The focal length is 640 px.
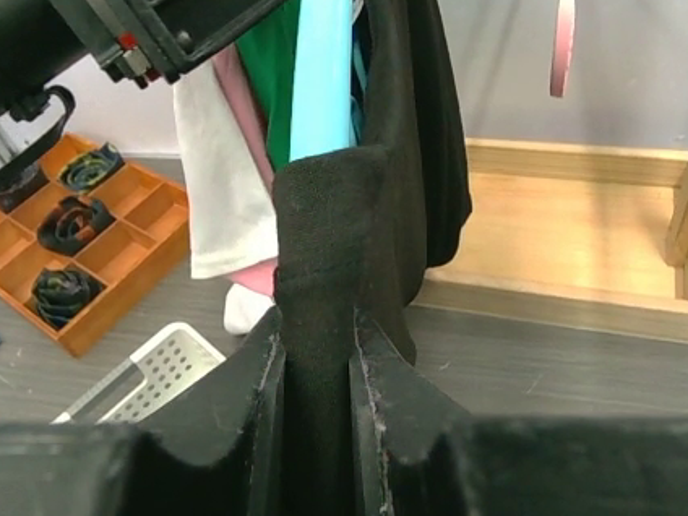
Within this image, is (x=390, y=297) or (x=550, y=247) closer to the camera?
(x=390, y=297)

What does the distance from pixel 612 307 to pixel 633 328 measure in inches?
1.50

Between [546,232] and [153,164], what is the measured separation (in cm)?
60.0

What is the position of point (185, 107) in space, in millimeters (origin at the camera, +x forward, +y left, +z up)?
(389, 98, 93)

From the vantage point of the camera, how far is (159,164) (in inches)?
39.07

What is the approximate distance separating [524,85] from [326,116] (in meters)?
0.72

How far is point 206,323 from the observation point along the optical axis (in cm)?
77.2

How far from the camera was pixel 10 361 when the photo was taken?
0.79m

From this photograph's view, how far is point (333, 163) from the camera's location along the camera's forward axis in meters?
0.12

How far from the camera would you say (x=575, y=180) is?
0.81 m

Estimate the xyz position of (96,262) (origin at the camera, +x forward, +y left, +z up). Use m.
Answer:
(0.827, 0.325, -0.005)

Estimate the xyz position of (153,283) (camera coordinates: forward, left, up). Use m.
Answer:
(0.820, 0.247, -0.032)

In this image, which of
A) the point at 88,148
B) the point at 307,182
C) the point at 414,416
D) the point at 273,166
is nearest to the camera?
the point at 414,416

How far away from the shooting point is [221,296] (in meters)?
0.80

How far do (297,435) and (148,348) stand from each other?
587 millimetres

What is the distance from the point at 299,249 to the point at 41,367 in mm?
758

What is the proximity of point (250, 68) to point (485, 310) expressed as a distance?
435 mm

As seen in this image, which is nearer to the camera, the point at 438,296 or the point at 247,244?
the point at 247,244

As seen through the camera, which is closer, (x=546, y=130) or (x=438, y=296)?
(x=438, y=296)

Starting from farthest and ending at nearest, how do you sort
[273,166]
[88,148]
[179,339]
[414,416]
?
[88,148] > [179,339] > [273,166] > [414,416]

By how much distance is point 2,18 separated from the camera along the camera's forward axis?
8.65 inches

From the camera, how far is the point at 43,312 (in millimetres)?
758

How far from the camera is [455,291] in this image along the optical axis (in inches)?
27.46
